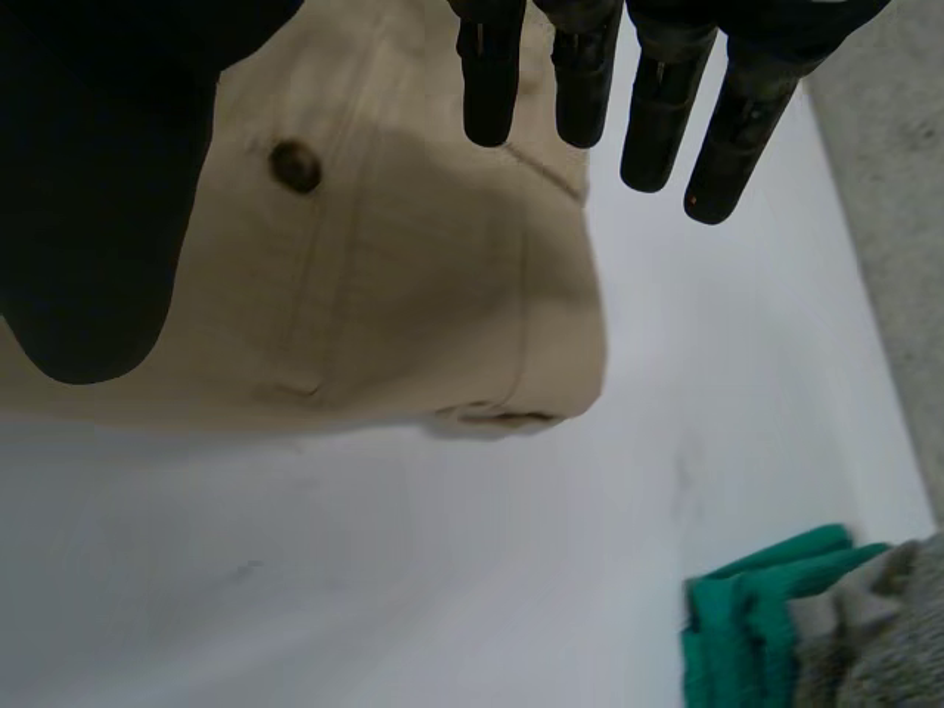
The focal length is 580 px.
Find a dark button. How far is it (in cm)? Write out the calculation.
Position in the image: (292, 161)
Edge pixels: (273, 151), (318, 181)
Apparent span = √((318 − 273)² + (181 − 151)²) = 54 px
Physical span ≈ 1.6 cm
Distance from the camera = focal length × physical span ÷ apparent span = 580 × 1.6 ÷ 54 = 17.2 cm
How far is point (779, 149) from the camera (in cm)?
47.8
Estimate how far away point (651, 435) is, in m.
0.28
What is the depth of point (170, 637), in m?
0.14
